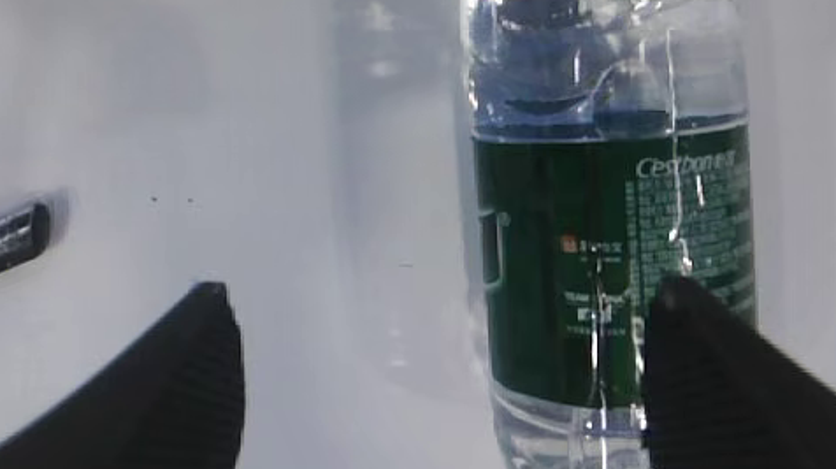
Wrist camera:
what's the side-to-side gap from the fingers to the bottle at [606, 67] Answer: 3.5 cm to the right or so.
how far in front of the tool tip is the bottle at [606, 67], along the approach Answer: I'd say 5.8 cm.
